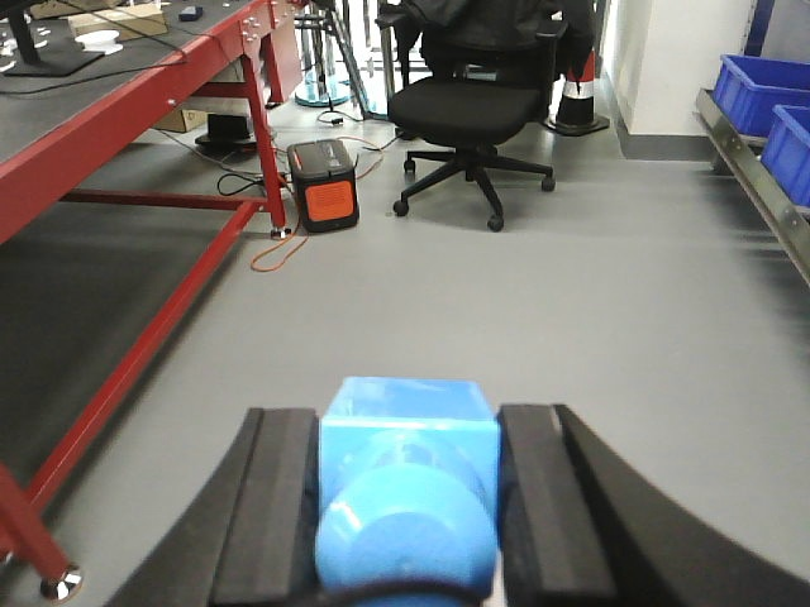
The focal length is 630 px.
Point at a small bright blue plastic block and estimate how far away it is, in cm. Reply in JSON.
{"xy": [405, 506], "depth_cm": 8.8}
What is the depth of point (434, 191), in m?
2.557
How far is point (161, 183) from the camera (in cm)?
271.0
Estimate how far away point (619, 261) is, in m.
2.105
